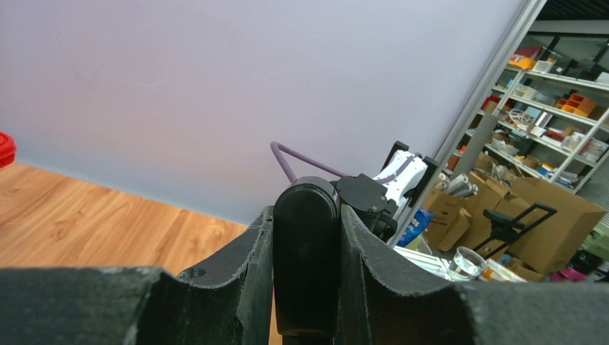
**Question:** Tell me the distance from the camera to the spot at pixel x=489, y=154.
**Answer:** 439.6 cm

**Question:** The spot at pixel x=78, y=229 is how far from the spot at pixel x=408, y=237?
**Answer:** 151.5 cm

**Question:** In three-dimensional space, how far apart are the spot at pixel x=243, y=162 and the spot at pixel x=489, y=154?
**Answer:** 454.5 cm

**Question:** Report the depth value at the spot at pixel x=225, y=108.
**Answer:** 70.2 cm

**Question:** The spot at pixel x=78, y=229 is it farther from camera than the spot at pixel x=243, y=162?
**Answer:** no

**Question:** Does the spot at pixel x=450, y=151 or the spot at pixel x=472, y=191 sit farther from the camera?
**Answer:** the spot at pixel x=472, y=191

